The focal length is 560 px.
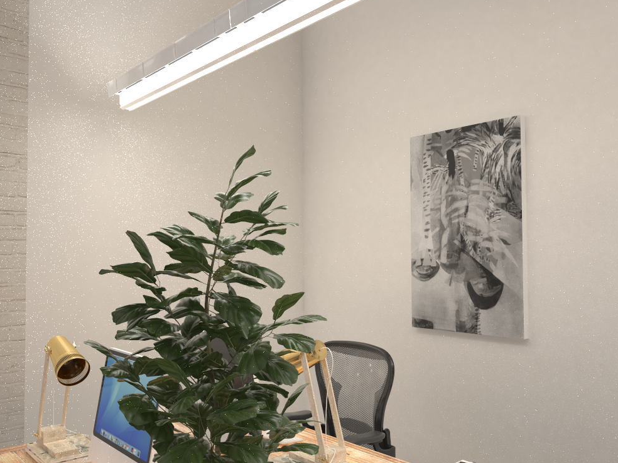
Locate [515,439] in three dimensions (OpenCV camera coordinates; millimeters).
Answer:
(1108, 1115, 2963)

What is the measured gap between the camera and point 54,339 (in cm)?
229

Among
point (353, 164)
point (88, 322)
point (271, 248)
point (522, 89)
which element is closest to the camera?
point (271, 248)

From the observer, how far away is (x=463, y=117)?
3276 mm

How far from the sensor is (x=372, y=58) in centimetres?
383

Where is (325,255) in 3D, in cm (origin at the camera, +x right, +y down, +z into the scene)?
(12, 18, 412)

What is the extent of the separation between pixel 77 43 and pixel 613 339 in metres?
3.26

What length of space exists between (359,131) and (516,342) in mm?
1763

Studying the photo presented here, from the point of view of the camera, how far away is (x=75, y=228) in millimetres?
3175

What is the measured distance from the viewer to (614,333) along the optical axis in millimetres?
2617

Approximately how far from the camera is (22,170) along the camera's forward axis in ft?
9.86

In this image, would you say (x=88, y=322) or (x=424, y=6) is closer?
(x=88, y=322)

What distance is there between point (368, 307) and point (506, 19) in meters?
1.95

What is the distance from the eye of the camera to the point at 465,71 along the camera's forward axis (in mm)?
3276

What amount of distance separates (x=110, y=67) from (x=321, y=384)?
2260 millimetres

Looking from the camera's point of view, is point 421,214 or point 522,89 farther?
point 421,214

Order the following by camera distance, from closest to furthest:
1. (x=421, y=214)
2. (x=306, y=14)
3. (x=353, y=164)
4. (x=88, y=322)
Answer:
(x=306, y=14) < (x=88, y=322) < (x=421, y=214) < (x=353, y=164)

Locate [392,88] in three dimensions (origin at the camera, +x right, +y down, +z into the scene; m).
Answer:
(0.55, -0.94, 3.68)

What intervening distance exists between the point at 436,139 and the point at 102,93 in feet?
6.60

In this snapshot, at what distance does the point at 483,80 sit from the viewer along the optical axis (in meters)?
3.18

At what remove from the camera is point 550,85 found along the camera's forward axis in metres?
2.89

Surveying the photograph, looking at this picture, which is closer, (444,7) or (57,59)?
(57,59)

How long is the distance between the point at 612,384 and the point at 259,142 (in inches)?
106
